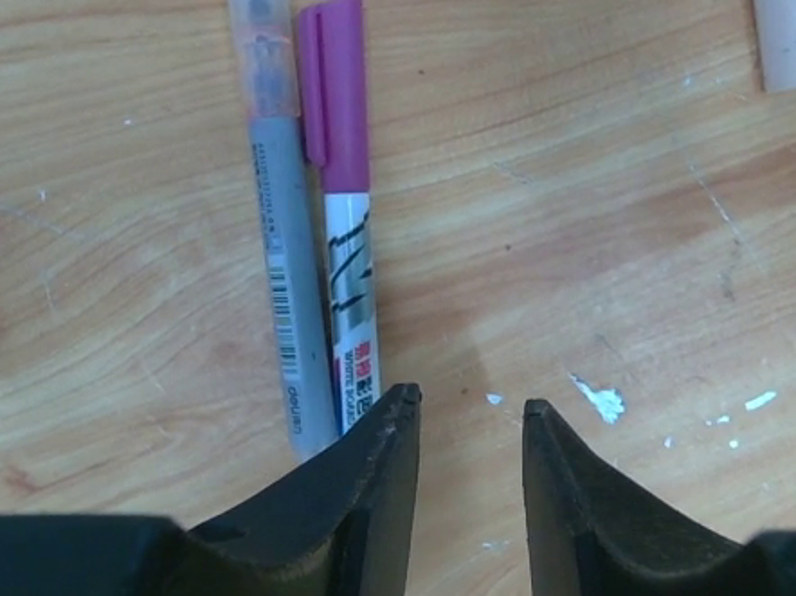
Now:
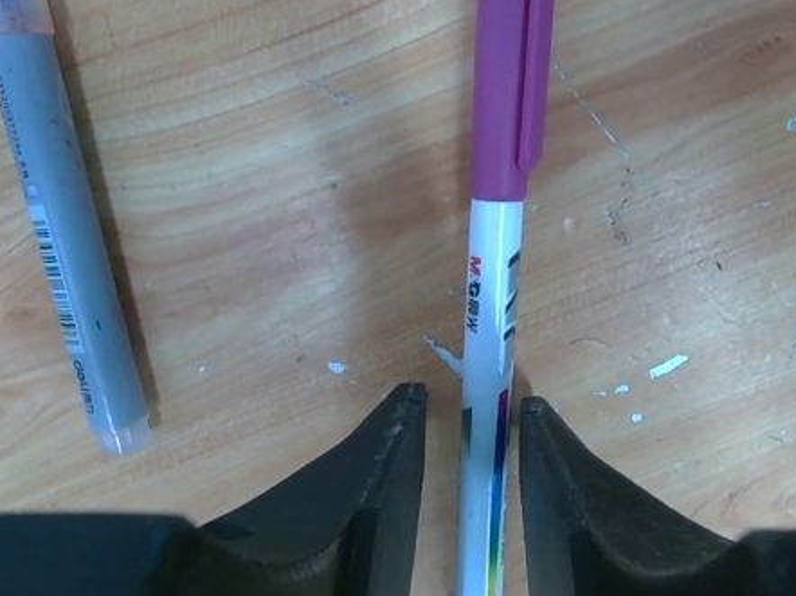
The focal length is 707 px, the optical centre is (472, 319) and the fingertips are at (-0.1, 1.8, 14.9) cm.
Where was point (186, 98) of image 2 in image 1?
[396, 172]
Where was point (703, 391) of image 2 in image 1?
[786, 422]
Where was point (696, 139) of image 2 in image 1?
[788, 220]
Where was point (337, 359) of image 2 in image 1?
[496, 391]
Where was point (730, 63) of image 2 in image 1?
out of view
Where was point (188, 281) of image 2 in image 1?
[381, 322]
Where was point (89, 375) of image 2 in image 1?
[300, 400]
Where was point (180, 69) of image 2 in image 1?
[394, 149]
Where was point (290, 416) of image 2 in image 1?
[452, 441]
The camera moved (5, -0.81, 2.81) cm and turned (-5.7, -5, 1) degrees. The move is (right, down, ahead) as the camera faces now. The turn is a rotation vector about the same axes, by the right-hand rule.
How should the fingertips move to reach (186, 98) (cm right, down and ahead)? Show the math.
In image 1: (396, 172)
Lens distortion: small
With the camera's turn undone = (396, 172) rotated by (5.7, 5, -1) degrees = (454, 99)
Shift in x = 454 - 186 = 268 px
Pixels from centre = 454 - 472 = -18 px
Depth = (focal length · move right - pixels from centre · move ahead) / shift = (707 · 5 - (-18) · 2.81) / 268 = (3535 - (-50.58)) / 268 = 3585.58 / 268 = 13.4 cm
Right of the camera = (x - centre x) · depth / focal length = (186 - 472) · 13.4 / 707 = -5.4 cm
Down from the camera = (y - centre y) · depth / focal length = (98 - 319) · 13.4 / 707 = -4.2 cm
From the fingertips = (right, down, depth) - fingertips = (-5.4, -4.2, 13.4) - (-0.1, 1.8, 14.9) = (-5.3, -6.0, -1.5) cm
Is that point where the fingertips would close? no
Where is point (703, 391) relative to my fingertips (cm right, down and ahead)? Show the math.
In image 1: (786, 422)
Lens distortion: small
With the camera's turn undone = (786, 422) rotated by (5.7, 5, -1) degrees = (861, 348)
Shift in x = 861 - 703 = 158 px
Pixels from centre = 861 - 472 = 389 px
Depth = (focal length · move right - pixels from centre · move ahead) / shift = (707 · 5 - 389 · 2.81) / 158 = (3535 - 1093.09) / 158 = 2441.91 / 158 = 15.5 cm
Right of the camera = (x - centre x) · depth / focal length = (703 - 472) · 15.5 / 707 = 5.1 cm
Down from the camera = (y - centre y) · depth / focal length = (391 - 319) · 15.5 / 707 = 1.6 cm
From the fingertips = (right, down, depth) - fingertips = (5.1, 1.6, 15.5) - (-0.1, 1.8, 14.9) = (5.2, -0.2, 0.6) cm
Is that point where the fingertips would close? no
